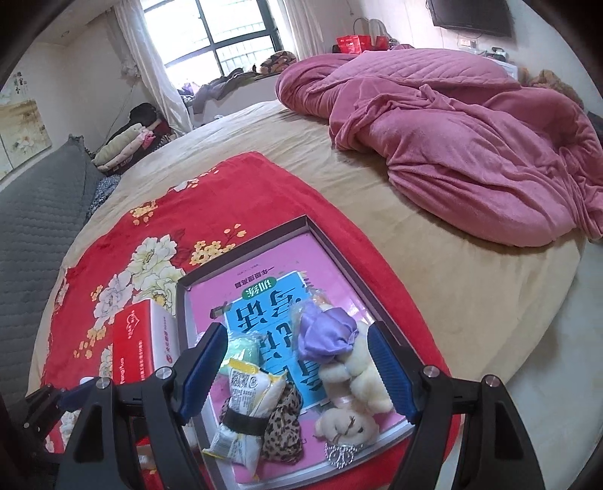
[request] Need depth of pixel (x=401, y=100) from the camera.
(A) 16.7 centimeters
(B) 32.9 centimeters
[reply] (B) 32.9 centimeters
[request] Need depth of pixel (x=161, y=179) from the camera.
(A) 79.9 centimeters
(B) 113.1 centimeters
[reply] (A) 79.9 centimeters
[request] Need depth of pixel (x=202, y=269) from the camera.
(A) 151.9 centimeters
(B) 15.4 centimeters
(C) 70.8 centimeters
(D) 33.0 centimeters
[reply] (D) 33.0 centimeters
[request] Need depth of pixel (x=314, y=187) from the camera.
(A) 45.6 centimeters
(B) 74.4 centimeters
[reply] (A) 45.6 centimeters
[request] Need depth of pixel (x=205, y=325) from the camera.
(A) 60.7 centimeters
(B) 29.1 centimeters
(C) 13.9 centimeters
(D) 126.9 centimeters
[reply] (B) 29.1 centimeters
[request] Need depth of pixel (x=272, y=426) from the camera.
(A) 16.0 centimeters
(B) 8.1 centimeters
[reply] (A) 16.0 centimeters
